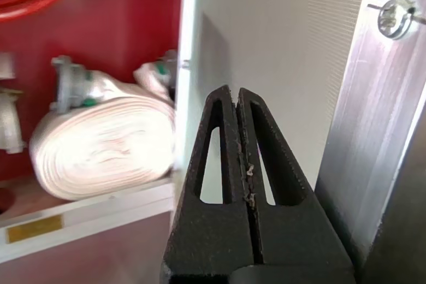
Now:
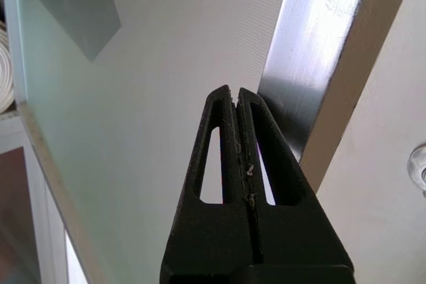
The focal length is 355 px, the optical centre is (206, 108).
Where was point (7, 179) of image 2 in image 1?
[156, 238]
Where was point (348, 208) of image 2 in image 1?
out of view
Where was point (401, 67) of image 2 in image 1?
out of view
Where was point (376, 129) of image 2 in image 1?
out of view
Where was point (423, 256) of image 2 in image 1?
out of view
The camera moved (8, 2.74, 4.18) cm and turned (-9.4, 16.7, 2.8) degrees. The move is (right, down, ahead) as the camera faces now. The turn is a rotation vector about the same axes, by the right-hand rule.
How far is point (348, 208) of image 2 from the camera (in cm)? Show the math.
Same point in image 1: out of view, so can't triangulate
Depth by eye ≈ 37.3 cm
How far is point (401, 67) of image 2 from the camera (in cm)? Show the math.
Same point in image 1: out of view, so can't triangulate
Depth by eye ≈ 31.6 cm
